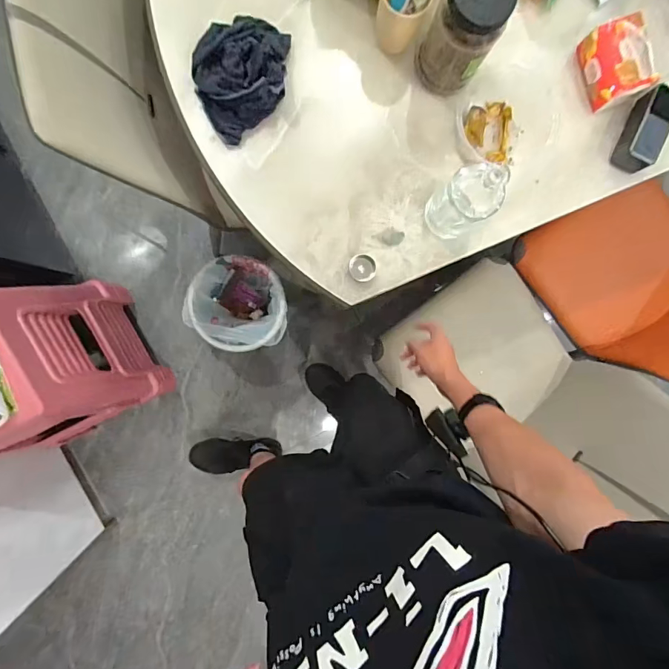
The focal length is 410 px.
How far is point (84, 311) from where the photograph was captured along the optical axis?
3.574 feet

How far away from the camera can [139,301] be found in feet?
4.71

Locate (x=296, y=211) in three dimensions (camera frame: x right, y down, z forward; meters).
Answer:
(-0.065, -0.206, 0.712)

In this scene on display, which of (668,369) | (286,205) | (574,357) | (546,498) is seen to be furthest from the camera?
(668,369)

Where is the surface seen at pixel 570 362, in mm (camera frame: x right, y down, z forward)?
(617, 75, 1082)

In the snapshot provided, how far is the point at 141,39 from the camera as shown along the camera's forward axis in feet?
2.61

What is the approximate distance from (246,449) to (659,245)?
131.2cm

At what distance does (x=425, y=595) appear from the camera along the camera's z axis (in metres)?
0.28

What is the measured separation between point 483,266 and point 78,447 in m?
1.38

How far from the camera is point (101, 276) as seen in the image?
1414 mm

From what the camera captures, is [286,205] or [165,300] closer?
[286,205]

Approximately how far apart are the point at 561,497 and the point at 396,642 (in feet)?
0.60

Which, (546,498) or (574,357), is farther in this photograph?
(574,357)

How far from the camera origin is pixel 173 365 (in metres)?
1.44

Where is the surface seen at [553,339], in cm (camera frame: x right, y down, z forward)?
(56.7, 1.4, 107.4)

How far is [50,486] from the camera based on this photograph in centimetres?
120.0

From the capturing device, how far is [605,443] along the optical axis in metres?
1.02

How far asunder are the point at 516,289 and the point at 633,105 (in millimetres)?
429

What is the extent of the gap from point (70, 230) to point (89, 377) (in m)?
0.68

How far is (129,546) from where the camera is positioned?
1416 mm

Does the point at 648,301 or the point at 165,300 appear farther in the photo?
the point at 165,300

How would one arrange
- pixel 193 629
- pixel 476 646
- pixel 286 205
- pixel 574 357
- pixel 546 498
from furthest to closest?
pixel 193 629 → pixel 574 357 → pixel 286 205 → pixel 546 498 → pixel 476 646

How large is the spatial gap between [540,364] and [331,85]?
825mm
